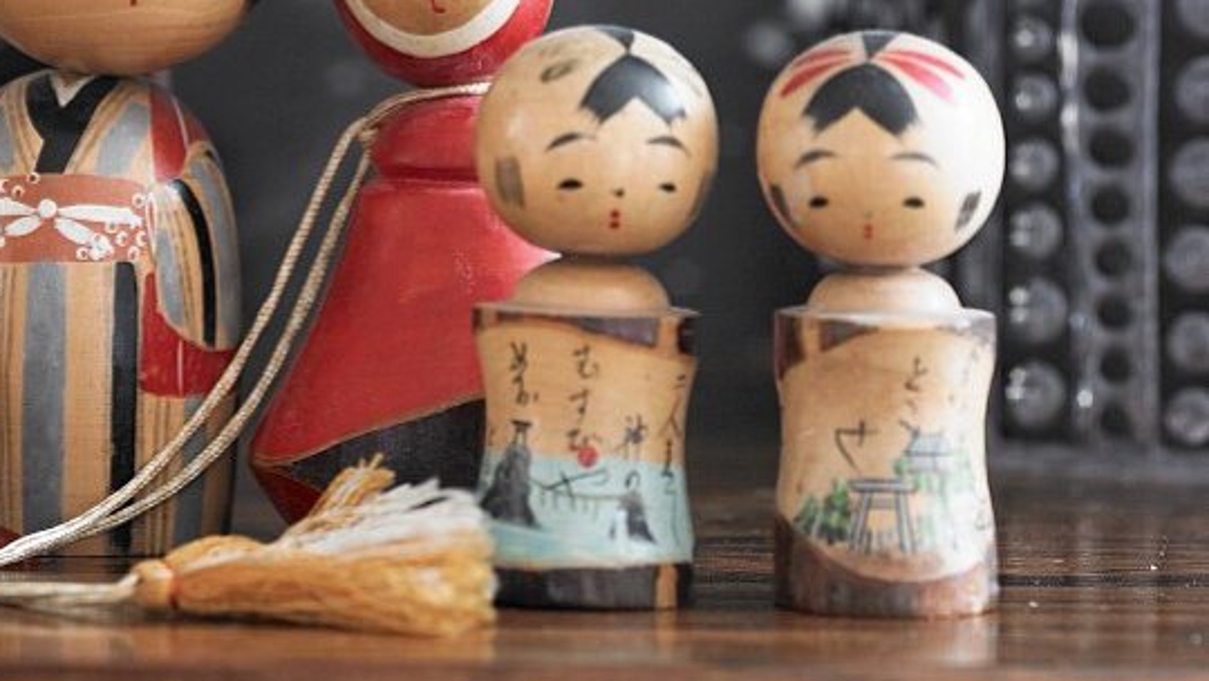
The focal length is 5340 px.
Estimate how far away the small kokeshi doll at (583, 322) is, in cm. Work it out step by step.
Opposite edges: (598, 26), (598, 612)
True span ~ 9.0 cm
Apparent span = 612 - 26 = 586 px
Distance from the camera = focal length * true span / apparent span = 5340 * 9.0 / 586 = 82.0 cm
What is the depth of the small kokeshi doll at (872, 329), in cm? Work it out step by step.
Opposite edges: (880, 29), (880, 618)
True span ~ 9.1 cm
Apparent span = 618 - 29 = 589 px
Distance from the camera = focal length * true span / apparent span = 5340 * 9.1 / 589 = 82.5 cm
